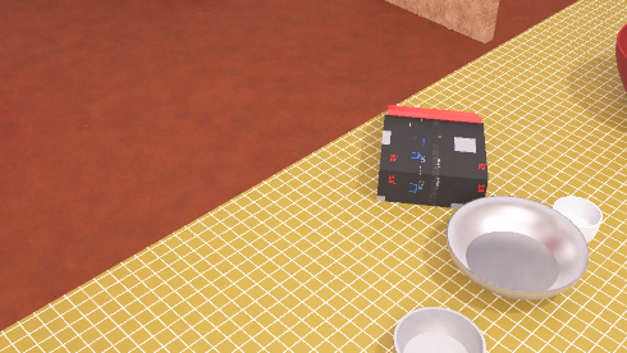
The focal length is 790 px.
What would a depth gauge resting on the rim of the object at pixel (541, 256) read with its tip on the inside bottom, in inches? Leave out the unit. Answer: 0.9
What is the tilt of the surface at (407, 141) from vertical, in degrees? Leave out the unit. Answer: 90
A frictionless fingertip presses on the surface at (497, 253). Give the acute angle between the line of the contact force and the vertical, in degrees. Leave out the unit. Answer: 0
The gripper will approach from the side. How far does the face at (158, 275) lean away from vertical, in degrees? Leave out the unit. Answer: 90
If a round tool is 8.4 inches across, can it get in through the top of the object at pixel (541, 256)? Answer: Nope
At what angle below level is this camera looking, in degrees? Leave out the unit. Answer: 38
